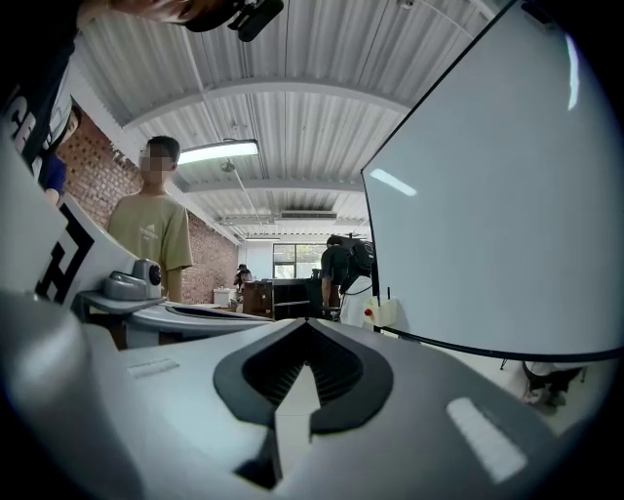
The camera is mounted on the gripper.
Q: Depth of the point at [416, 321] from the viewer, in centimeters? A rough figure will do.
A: 44 centimeters
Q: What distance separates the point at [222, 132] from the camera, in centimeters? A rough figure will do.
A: 146 centimeters
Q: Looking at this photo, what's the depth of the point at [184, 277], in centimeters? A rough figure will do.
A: 237 centimeters
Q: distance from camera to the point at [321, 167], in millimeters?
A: 2298 millimeters
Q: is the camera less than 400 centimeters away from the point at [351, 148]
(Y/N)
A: Y
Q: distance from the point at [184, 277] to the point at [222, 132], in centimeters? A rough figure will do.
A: 267 centimeters
